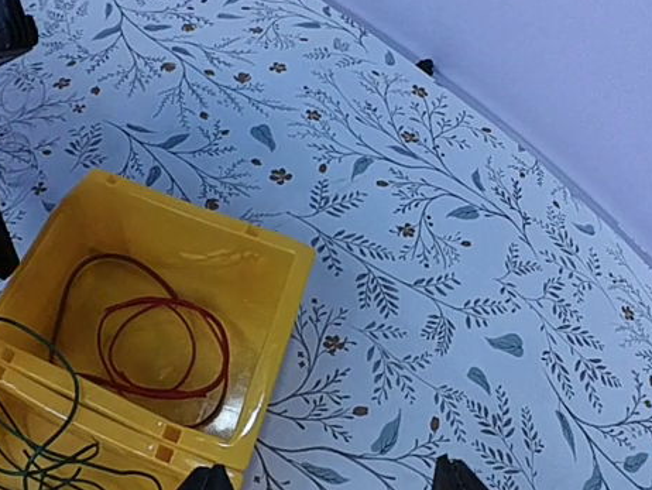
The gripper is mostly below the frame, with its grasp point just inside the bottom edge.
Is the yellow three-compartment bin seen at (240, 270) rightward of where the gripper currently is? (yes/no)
no
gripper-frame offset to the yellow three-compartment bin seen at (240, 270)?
left 0.046 m, down 0.042 m and forward 0.172 m
